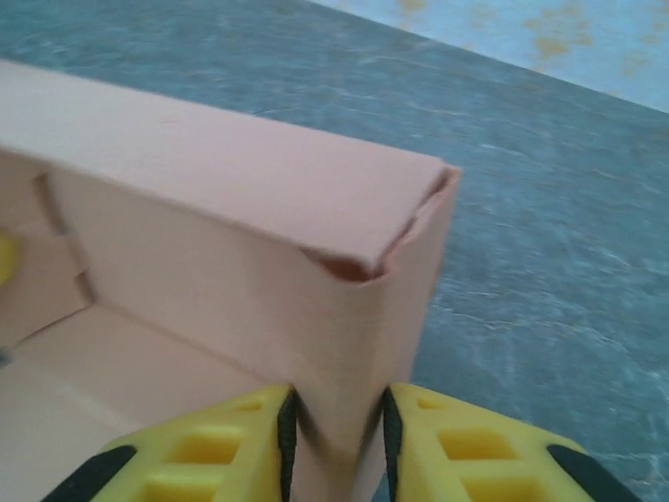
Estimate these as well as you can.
(1) The paper box at (x=209, y=167) is on the left or the right of the end effector? Use a full sentence.
Solution: To line up with the paper box at (x=209, y=167), the gripper must shift left.
(2) If we only count the gripper's forward direction, how far is the paper box at (x=209, y=167) from the fingertips? (Unit: centimetres) Use a full sentence.
Solution: Projected onto the approach axis, the distance from the fingertips to the paper box at (x=209, y=167) comes to 2.2cm.
